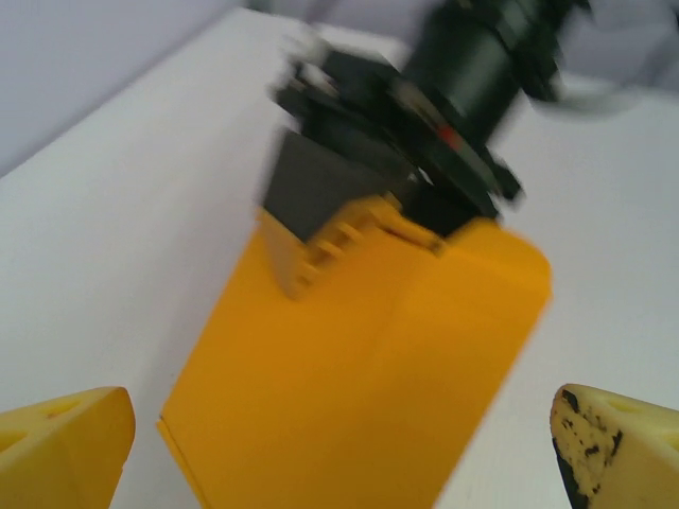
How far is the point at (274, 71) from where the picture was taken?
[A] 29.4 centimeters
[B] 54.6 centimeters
[B]
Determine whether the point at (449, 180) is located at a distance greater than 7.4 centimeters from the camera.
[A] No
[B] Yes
[B]
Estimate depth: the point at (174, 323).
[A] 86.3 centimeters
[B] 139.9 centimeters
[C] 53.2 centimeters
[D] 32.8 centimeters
[D]
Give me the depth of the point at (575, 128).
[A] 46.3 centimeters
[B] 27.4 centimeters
[A]
